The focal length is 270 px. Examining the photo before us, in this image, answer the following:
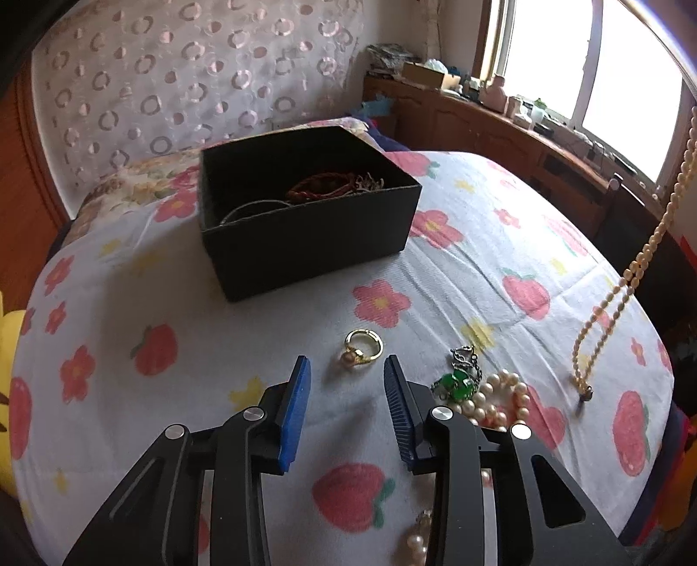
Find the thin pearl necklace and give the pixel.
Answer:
[627, 283]

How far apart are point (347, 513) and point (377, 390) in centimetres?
6.3

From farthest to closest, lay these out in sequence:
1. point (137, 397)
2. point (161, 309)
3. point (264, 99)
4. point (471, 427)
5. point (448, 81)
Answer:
point (264, 99), point (448, 81), point (161, 309), point (137, 397), point (471, 427)

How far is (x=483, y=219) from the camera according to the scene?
23.5 centimetres

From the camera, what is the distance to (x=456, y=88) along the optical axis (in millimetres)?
1223

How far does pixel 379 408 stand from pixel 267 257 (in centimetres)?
9.7

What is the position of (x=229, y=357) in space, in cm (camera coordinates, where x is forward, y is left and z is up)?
(13.2, 6.4, -3.3)

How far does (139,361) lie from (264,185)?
0.17m

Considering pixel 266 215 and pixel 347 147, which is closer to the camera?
pixel 266 215

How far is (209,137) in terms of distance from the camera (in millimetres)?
1453

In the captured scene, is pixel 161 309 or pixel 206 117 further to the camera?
pixel 206 117

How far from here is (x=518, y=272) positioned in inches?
7.55

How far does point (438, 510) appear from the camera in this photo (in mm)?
46

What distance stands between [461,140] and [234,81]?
1498mm

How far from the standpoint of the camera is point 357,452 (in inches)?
4.25

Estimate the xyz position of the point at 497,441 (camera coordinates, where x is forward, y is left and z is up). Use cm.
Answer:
(6.7, -4.8, -4.7)

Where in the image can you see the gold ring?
(362, 347)

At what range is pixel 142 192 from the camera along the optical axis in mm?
701

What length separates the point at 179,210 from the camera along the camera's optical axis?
0.21m

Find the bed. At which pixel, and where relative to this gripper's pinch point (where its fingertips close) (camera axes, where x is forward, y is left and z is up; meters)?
[130,413], offset (-0.029, 0.121, -0.031)
